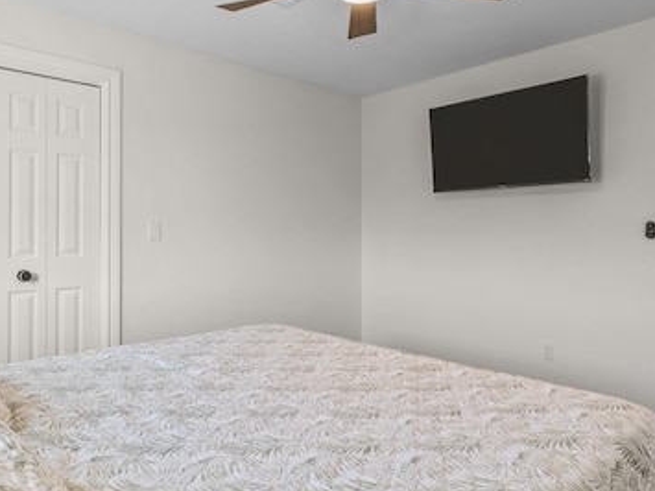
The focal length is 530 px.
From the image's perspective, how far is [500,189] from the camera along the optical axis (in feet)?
12.8

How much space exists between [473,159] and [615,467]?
2809 mm

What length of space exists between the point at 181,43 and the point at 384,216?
221cm

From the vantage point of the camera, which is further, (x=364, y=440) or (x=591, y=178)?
(x=591, y=178)

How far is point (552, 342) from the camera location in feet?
12.1

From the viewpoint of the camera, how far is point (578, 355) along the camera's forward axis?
356 cm

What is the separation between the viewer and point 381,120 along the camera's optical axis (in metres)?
4.66

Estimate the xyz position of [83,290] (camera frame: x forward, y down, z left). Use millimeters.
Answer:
(3057, 266, 1455)

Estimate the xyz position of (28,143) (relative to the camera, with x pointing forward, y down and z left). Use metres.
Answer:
(2.83, -0.57, 1.67)

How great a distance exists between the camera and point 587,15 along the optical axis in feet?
10.2

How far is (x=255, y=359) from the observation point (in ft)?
7.23

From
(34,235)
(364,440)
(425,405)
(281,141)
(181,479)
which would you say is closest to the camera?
(181,479)

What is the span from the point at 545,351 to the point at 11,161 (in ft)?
11.7

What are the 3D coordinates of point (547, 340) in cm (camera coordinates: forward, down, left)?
(371, 65, -150)

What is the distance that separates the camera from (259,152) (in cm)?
398

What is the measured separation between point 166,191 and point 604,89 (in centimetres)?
289

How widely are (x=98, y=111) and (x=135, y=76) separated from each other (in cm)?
35

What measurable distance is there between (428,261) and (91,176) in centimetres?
264

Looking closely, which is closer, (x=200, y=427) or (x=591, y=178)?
(x=200, y=427)

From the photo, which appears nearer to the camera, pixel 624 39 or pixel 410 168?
pixel 624 39

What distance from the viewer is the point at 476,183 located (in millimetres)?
3825

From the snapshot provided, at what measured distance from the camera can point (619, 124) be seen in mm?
3376

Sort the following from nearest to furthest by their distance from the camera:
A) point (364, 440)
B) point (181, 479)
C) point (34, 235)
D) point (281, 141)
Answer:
point (181, 479), point (364, 440), point (34, 235), point (281, 141)
